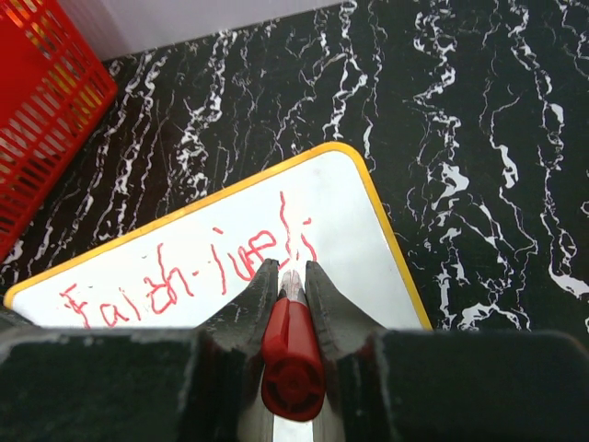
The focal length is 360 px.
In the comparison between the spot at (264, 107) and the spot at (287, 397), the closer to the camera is the spot at (287, 397).
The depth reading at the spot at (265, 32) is 23.4 in.
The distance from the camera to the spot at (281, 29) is 23.1 in.
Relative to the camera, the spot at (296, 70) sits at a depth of 20.8 in.
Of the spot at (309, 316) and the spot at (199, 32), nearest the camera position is the spot at (309, 316).
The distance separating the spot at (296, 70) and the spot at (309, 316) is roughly 19.6 in.
